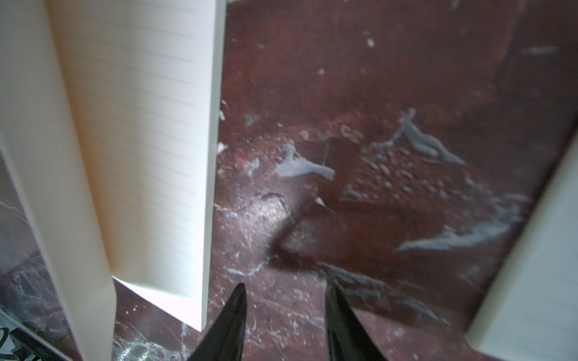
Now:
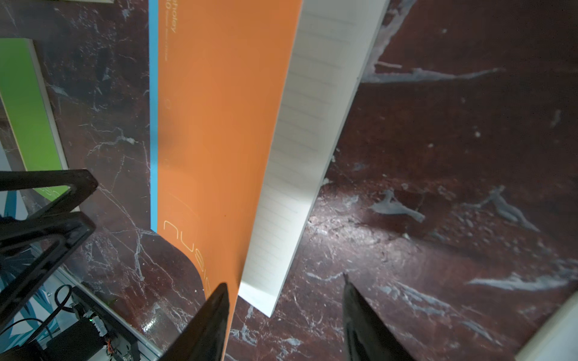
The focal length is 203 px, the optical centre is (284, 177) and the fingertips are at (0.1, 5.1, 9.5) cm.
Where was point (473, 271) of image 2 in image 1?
[401, 233]
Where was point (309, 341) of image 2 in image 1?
[249, 353]
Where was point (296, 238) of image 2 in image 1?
[201, 227]
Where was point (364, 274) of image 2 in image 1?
[286, 260]
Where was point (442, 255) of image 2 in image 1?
[363, 219]
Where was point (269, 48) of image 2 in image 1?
out of view
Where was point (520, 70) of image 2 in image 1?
out of view
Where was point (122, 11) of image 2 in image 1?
out of view
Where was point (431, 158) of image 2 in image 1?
[325, 90]
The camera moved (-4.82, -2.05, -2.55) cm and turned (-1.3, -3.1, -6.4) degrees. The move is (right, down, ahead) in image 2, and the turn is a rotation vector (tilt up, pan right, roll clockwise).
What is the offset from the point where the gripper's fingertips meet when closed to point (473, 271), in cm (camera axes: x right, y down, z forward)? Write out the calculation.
Match in image 1: (401, 233)
Lens distortion: small
With the camera's turn undone = (401, 233) rotated by (1.3, 3.1, 6.4) degrees = (408, 243)
Disparity in x = 408 - 473 = -65 px
Pixels from centre = 408 - 284 = 124 px
Depth = (focal length * move right - pixels from centre * move ahead) / disparity = (203 * (-4.82) - 124 * (-2.55)) / (-65) = (-978.46 - (-316.2)) / (-65) = -662.26 / (-65) = 10.2 cm
Right of the camera ≈ 9.6 cm
Down from the camera ≈ 4.4 cm
Offset = (right, down, depth) - fingertips = (9.6, 4.4, 10.2) - (0.1, 5.1, 9.5) = (9.5, -0.7, 0.7) cm
If I closed now, would that point be between the fingertips? no
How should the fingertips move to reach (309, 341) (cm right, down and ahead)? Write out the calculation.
Match in image 1: (249, 353)
Lens distortion: small
With the camera's turn undone = (249, 353) rotated by (1.3, 3.1, 6.4) degrees = (242, 339)
Disparity in x = 242 - 309 = -67 px
Pixels from centre = 242 - 284 = -42 px
Depth = (focal length * move right - pixels from centre * move ahead) / disparity = (203 * (-4.82) - (-42) * (-2.55)) / (-67) = (-978.46 - 107.1) / (-67) = -1085.56 / (-67) = 16.2 cm
Right of the camera ≈ 2.0 cm
Down from the camera ≈ 12.2 cm
Offset = (right, down, depth) - fingertips = (2.0, 12.2, 16.2) - (0.1, 5.1, 9.5) = (1.9, 7.1, 6.7) cm
If I closed now, would that point be between the fingertips? no
